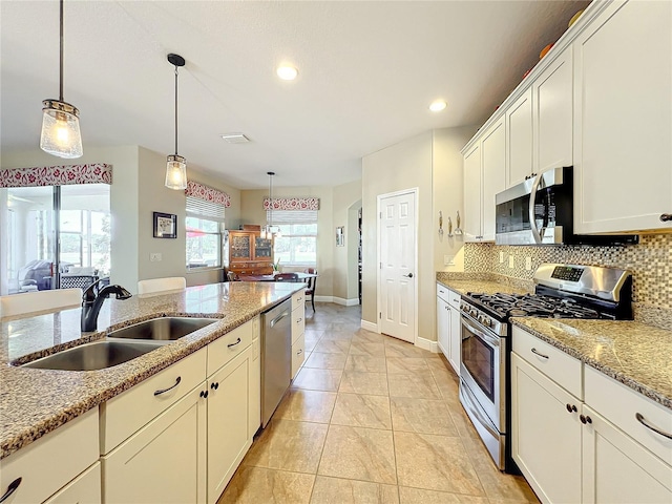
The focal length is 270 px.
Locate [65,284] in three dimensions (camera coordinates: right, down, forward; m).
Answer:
(-4.16, 0.49, 4.23)

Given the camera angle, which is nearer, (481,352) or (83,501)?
(83,501)

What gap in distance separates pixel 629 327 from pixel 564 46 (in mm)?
1491

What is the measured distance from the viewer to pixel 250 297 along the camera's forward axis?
2123 millimetres

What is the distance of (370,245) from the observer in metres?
4.30

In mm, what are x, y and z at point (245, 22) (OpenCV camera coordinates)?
(-572, -1444, 1730)

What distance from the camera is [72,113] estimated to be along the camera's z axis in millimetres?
1377

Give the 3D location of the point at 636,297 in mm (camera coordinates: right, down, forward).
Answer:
(1562, 237, 1428)

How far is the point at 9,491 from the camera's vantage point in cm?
52

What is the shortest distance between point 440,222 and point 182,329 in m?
2.90

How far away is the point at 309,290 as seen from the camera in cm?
548

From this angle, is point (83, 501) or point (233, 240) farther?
point (233, 240)

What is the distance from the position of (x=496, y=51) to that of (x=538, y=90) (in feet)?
1.64

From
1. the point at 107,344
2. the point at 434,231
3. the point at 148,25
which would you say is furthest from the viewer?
the point at 434,231

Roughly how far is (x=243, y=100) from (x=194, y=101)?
0.47m

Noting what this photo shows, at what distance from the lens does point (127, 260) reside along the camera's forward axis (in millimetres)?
3871

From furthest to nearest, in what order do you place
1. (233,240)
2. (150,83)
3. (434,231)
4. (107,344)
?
(233,240), (434,231), (150,83), (107,344)

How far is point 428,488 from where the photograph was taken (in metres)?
1.46

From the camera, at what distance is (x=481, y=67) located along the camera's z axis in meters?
2.18

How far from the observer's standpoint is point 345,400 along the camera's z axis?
2.30 meters

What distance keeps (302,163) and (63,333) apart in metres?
4.06

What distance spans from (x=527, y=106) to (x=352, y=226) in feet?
14.8

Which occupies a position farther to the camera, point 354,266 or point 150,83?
point 354,266
